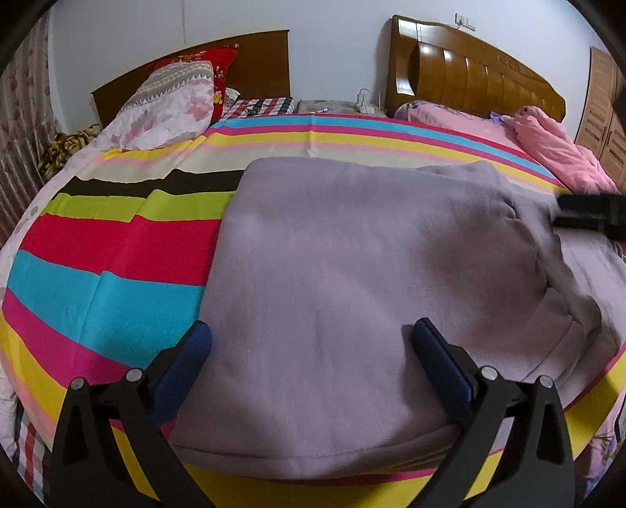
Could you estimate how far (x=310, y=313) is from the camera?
11.3 cm

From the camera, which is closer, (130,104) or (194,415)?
(194,415)

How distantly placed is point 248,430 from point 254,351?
38mm

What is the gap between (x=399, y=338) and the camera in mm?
106

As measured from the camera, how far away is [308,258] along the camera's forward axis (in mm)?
134

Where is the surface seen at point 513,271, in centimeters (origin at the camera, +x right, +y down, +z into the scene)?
(13.5, 1.0, 12.0)

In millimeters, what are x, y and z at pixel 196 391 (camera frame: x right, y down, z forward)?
(-53, 62, 89)

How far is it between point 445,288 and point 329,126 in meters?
0.329

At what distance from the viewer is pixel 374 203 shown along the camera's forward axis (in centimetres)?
15.7

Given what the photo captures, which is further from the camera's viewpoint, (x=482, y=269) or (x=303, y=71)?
(x=303, y=71)

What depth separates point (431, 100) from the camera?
108.3 centimetres

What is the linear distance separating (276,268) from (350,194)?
2.91 inches

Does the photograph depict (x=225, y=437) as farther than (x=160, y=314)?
No

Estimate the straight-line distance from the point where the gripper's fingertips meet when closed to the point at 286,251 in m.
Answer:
0.041

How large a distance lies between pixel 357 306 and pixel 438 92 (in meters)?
1.551

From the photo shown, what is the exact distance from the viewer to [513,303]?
11.1cm

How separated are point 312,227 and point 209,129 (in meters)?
0.344

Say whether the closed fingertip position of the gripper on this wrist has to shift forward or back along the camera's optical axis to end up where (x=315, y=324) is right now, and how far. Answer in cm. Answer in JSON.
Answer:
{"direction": "back", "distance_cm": 2.1}

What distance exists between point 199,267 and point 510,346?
0.670ft

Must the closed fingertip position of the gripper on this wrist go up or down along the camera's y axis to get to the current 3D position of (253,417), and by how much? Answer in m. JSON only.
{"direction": "down", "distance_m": 0.034}

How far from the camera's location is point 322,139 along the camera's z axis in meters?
0.307

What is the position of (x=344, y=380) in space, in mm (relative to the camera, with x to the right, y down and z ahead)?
(15, 53, 95)

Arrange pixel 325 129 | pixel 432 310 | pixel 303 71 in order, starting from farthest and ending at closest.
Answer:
pixel 303 71 → pixel 325 129 → pixel 432 310

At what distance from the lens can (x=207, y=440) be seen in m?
0.077

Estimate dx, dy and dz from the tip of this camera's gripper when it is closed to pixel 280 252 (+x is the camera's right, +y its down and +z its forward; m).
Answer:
(-0.017, -0.037, 0.005)

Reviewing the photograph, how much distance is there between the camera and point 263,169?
17.5 centimetres

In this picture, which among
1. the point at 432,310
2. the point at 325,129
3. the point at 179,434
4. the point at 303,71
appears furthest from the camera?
the point at 303,71
